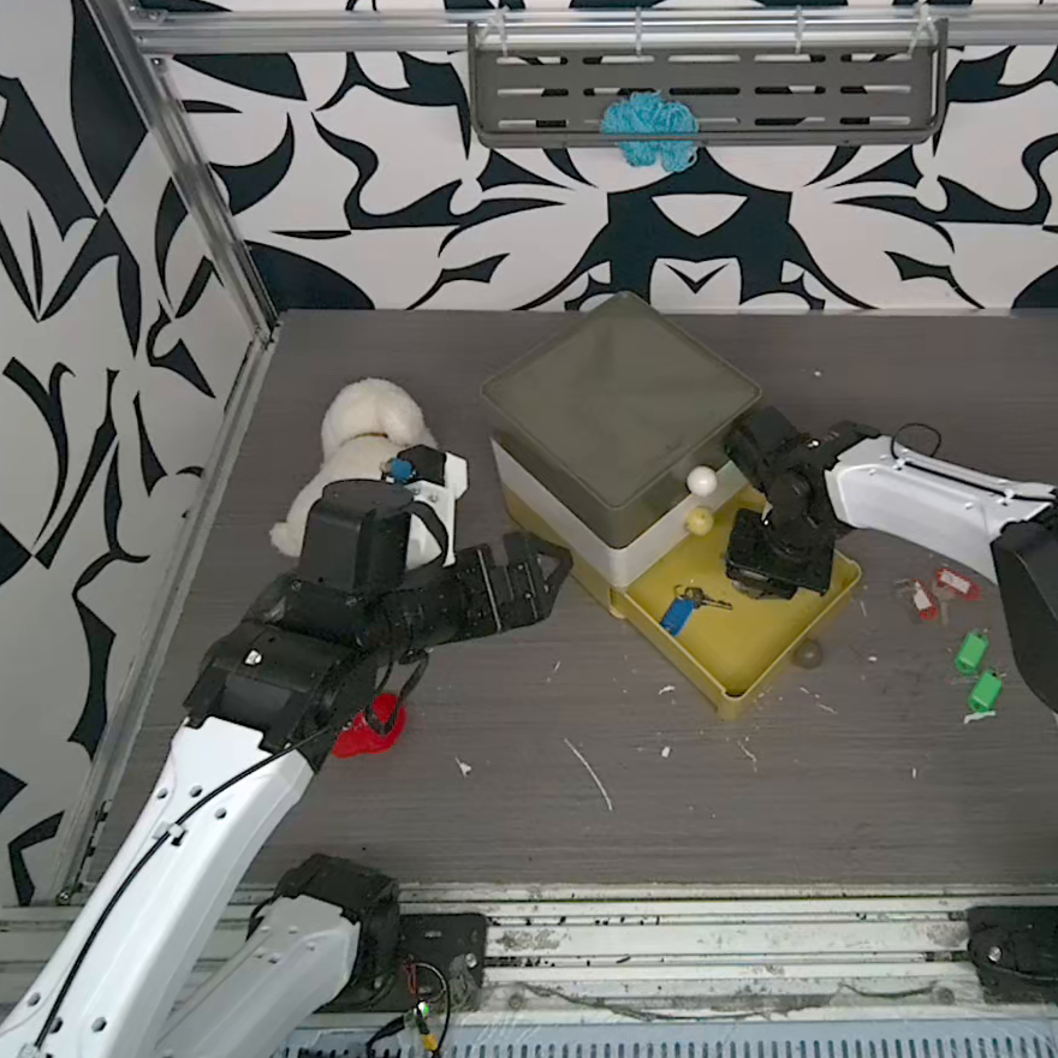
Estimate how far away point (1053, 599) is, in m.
0.537
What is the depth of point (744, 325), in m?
1.254
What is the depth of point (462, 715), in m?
0.879
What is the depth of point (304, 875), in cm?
66.2
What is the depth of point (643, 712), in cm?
89.4
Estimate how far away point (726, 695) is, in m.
0.843
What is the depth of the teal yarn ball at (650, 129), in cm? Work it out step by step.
Physical span ≈ 10.7 cm
Edge pixels: (598, 129), (702, 129)
Span in pixels = 702 − 598 = 104 px
Focal length ≈ 910 px
Distance = focal length × physical span ÷ span in pixels = 910 × 10.7 ÷ 104 = 93.6 cm
